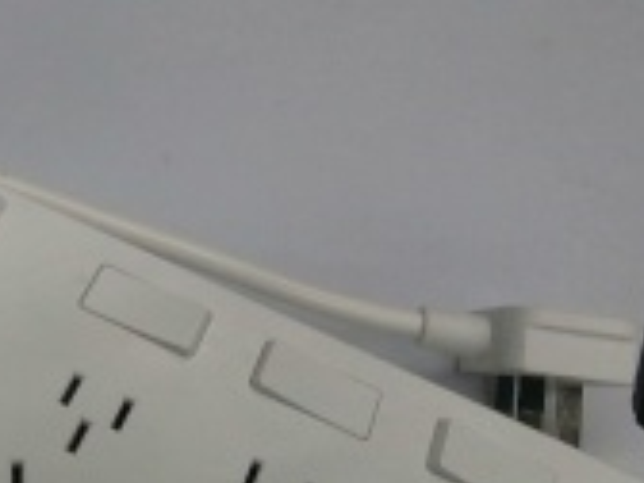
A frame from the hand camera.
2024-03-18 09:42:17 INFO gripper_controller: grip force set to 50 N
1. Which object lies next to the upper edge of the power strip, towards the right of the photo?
A white plug with its cable.
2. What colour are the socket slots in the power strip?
Black.
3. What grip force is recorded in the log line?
50 N.
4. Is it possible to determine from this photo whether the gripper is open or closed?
No, it cannot be determined.
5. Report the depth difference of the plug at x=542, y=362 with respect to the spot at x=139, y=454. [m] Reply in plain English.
Around 0.039 meters deeper.
